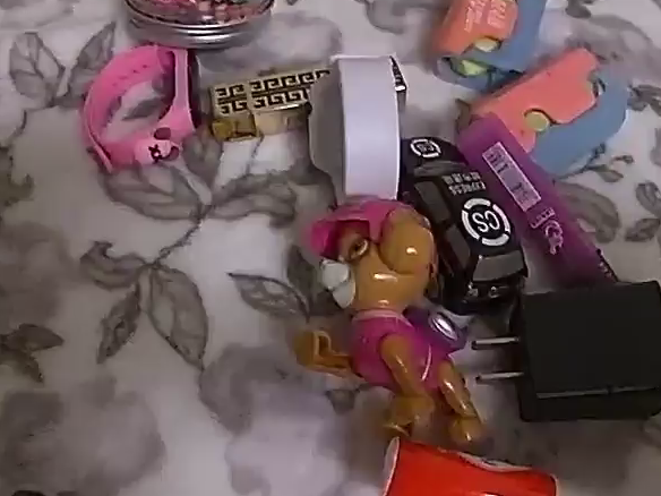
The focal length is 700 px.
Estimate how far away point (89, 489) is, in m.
0.217
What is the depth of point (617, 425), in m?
0.230
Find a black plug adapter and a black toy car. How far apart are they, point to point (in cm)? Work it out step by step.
Black plug adapter: at (595, 351), depth ~ 21.3 cm
Black toy car: at (482, 270), depth ~ 22.8 cm
Gap in the image plane ~ 4.3 cm
Depth gap = 22.8 - 21.3 = 1.5 cm
Straight-line distance = sqrt(gap in the image plane**2 + depth gap**2) = sqrt(4.3**2 + 1.5**2) = 4.6 cm
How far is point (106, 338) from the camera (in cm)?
24.1
